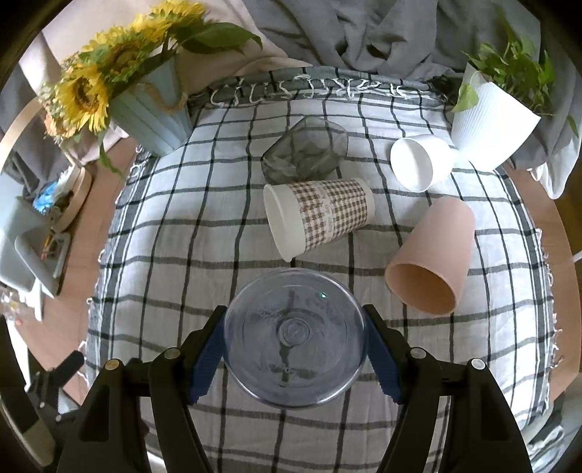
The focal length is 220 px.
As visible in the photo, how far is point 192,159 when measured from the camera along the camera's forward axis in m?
0.309

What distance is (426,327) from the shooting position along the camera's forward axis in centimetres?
18.8

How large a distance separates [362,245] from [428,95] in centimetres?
36.7

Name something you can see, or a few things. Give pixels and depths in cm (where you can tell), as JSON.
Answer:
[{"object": "white cup", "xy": [418, 162], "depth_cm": 21.5}, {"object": "checked paper cup", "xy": [320, 217], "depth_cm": 18.0}, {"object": "clear bluish plastic cup", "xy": [295, 337]}, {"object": "dark glass tumbler", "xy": [304, 151]}, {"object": "grey-and-white checked cloth", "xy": [182, 255], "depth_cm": 24.4}, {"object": "white plant pot", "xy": [491, 124]}]

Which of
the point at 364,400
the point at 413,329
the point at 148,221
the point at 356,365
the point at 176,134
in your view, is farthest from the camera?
the point at 176,134

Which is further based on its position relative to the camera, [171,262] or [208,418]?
[171,262]

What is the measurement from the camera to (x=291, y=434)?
0.161 m

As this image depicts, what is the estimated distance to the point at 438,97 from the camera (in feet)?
0.960

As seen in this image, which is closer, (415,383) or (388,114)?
(415,383)

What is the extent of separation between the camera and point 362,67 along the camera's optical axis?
0.302 meters

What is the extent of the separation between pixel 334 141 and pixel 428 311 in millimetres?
229

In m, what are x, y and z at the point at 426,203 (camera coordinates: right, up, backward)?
(0.166, 0.058, -0.241)

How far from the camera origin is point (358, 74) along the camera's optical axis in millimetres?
308

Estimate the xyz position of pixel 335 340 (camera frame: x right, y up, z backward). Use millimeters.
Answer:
(19, -41, -94)

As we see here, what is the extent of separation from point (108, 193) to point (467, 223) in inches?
22.42

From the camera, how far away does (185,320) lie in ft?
0.705

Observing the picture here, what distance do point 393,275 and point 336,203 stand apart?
0.085 meters

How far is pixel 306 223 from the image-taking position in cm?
17.6
